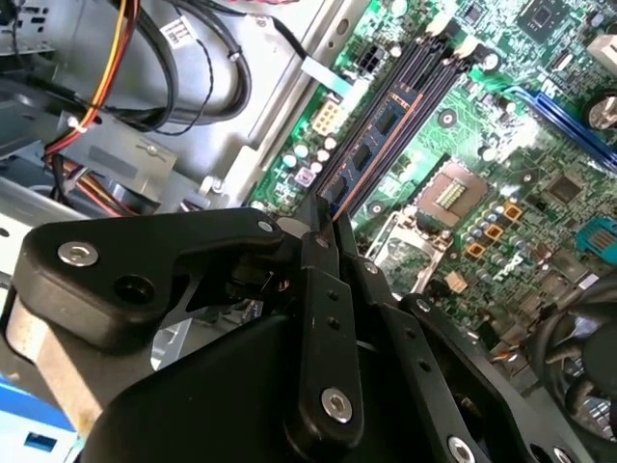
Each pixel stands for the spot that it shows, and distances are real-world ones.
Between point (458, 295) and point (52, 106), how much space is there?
12.14 inches

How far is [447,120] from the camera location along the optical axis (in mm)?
243

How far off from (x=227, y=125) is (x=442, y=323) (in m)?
0.200

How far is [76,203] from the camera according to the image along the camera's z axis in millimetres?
253

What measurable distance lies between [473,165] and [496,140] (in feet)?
0.068

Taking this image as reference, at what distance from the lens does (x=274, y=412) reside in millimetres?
64

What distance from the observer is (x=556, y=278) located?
0.984 ft

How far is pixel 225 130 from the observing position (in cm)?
26.0

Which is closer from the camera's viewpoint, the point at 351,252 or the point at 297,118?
the point at 351,252

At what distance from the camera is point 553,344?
25.6cm

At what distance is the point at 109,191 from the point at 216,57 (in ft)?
0.370

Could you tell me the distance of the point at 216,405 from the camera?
6.0 centimetres

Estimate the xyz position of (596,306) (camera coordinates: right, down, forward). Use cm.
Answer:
(18.7, 4.9, 24.5)

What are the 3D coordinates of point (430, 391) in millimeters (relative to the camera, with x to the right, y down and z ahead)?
(24, 31, 74)

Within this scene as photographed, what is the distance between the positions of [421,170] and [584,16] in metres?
0.123

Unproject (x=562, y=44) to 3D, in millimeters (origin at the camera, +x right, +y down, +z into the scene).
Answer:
(151, -110, 224)

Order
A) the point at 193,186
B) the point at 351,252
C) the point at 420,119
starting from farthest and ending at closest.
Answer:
the point at 193,186 → the point at 420,119 → the point at 351,252

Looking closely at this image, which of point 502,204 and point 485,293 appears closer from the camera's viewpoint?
point 502,204

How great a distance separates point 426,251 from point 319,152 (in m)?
0.112

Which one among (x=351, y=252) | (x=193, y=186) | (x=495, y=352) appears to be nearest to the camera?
(x=351, y=252)

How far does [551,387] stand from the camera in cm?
24.4

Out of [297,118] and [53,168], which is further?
[297,118]

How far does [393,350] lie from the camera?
8.4cm
